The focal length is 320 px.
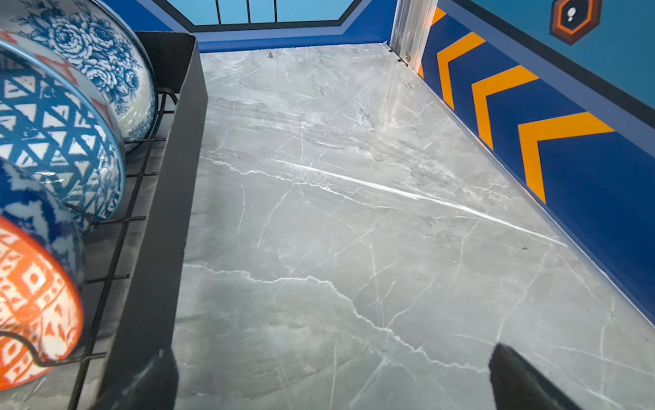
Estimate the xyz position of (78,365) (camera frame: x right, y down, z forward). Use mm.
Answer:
(-122, 73, 163)

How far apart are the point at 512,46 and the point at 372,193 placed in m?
0.23

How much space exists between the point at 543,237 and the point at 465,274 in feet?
0.25

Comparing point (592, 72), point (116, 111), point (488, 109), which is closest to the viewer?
point (116, 111)

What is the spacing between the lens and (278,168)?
260 mm

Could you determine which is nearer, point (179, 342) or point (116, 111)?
point (179, 342)

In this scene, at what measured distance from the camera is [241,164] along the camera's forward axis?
260 mm

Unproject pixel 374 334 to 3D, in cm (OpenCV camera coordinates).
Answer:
(2.6, 6.8, 18.3)

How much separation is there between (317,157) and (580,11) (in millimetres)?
251

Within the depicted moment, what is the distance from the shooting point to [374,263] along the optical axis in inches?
8.35

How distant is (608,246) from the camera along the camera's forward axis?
273 mm

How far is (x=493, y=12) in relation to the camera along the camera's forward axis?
1.100ft

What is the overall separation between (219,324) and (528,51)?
14.00 inches

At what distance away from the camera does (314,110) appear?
1.042 feet

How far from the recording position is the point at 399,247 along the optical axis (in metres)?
0.22

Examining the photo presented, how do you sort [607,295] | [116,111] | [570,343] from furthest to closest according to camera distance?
[116,111]
[607,295]
[570,343]

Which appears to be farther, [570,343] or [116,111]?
[116,111]

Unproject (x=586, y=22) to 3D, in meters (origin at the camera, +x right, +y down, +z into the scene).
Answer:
(0.217, -0.143, 0.252)

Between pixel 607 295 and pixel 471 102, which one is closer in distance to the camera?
pixel 607 295

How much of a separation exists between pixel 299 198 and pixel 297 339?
9.7 cm

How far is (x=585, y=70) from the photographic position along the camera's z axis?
0.857ft

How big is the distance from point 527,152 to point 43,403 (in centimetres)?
40.9

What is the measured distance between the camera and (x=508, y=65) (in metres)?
0.33
